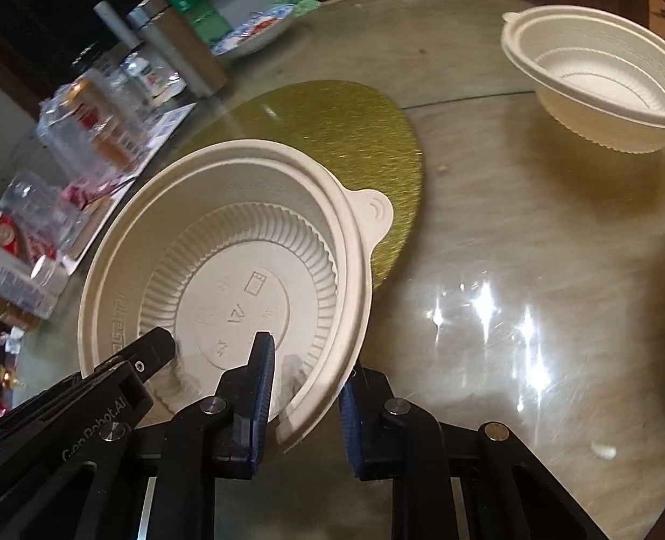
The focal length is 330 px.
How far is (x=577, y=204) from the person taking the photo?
0.541 feet

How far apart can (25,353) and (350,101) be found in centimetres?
64.4

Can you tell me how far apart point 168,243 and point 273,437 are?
12.2cm

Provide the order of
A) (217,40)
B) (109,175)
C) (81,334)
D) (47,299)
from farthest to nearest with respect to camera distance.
(217,40) → (109,175) → (47,299) → (81,334)

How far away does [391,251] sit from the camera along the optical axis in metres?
0.18

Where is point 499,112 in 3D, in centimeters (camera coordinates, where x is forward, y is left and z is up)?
(22.0, -13.7, 12.4)

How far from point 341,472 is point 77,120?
50.4 cm

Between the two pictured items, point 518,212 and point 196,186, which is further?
point 518,212

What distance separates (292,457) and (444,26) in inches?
18.21

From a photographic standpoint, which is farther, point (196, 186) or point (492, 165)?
point (492, 165)

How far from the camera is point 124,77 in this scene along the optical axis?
404 mm

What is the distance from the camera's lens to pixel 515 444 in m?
0.07

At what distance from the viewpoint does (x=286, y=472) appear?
16.2 cm

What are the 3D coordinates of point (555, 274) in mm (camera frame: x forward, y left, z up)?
(155, -125, -3)

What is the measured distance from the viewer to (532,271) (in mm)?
162

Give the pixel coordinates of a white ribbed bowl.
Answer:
(602, 75)

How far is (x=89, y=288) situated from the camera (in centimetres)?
13.5

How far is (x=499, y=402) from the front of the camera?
0.14 meters
